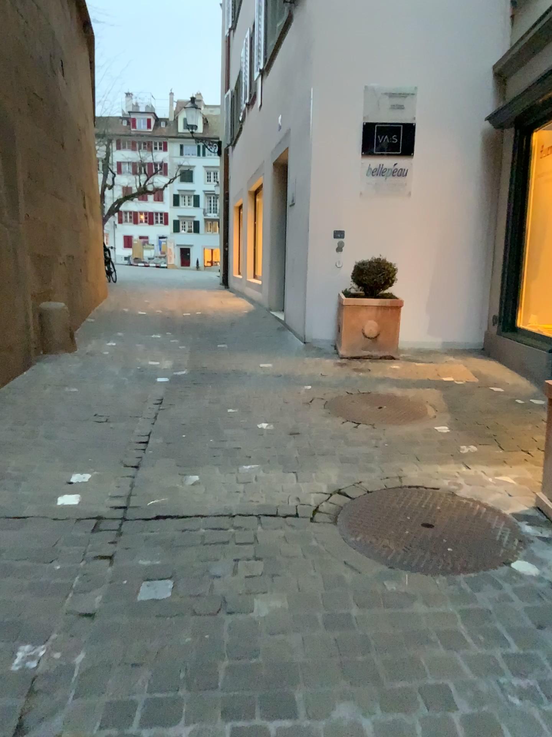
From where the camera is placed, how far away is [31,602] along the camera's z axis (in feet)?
6.52

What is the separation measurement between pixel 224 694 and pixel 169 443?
1883mm

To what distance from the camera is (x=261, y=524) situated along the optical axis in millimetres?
2527

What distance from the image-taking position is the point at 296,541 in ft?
7.82

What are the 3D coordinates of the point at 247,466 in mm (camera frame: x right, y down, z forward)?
(-140, 538, 3094)

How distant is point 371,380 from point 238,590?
288 centimetres

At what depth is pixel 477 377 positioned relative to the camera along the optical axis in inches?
188

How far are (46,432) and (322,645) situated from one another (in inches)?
91.2

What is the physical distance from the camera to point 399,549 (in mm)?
2314

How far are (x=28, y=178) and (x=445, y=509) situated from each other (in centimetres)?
398

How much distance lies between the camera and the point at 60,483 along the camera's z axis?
9.39 ft

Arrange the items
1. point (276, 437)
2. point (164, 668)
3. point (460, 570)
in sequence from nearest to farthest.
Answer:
point (164, 668), point (460, 570), point (276, 437)

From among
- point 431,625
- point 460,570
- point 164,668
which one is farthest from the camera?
point 460,570

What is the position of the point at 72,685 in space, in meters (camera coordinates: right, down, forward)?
(-0.55, 0.88, 1.64)

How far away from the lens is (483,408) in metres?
4.01

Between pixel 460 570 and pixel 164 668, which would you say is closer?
pixel 164 668

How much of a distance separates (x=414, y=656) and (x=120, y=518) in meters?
1.34

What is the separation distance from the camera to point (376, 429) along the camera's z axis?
3.66 metres

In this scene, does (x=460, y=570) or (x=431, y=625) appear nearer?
(x=431, y=625)

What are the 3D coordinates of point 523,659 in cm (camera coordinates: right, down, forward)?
(70, 84, 172)

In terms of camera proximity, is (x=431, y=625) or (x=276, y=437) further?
(x=276, y=437)

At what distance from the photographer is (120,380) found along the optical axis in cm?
468

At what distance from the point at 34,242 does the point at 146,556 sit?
11.3 feet
